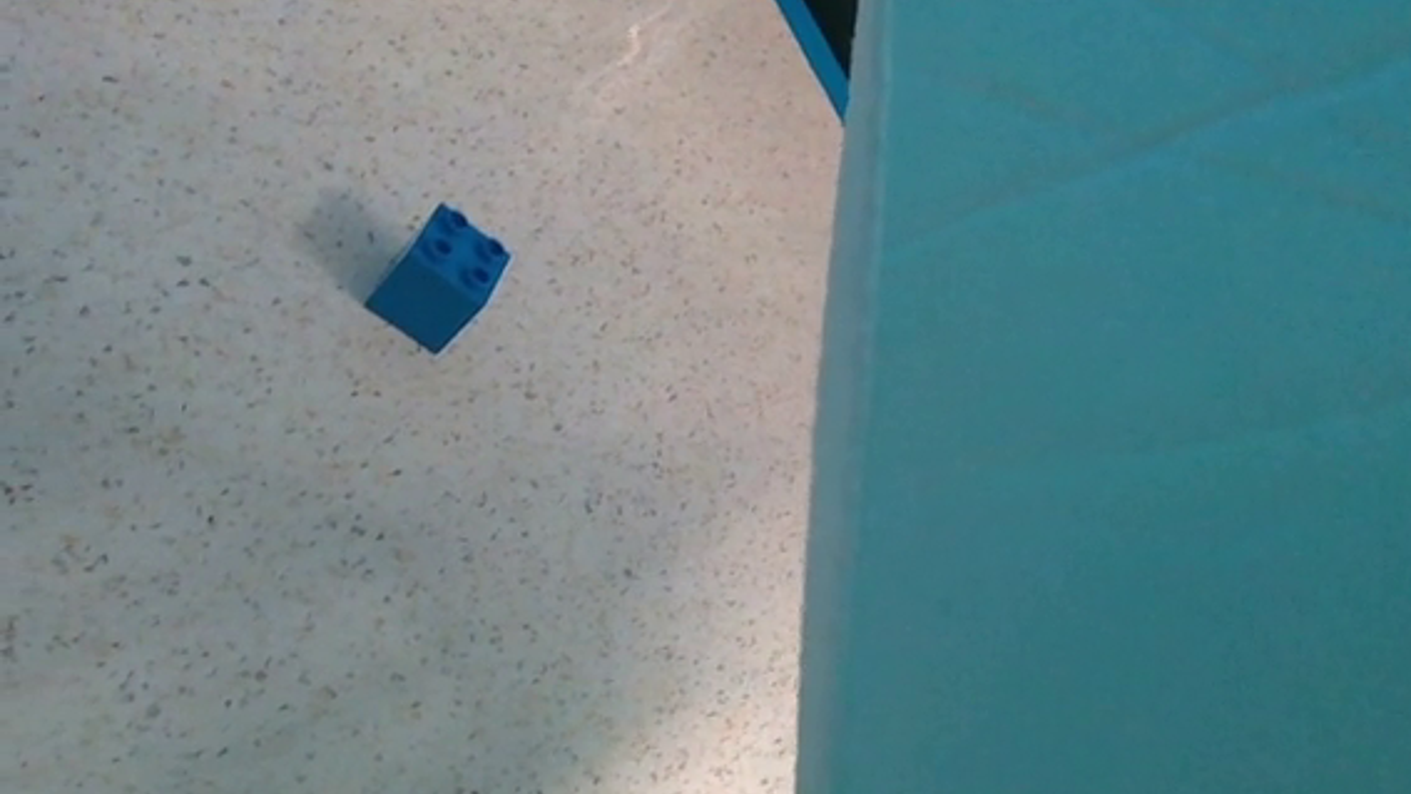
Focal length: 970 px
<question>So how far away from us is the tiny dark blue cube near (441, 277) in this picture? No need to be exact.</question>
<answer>35 cm</answer>
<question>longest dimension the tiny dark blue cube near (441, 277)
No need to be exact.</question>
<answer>5 cm</answer>
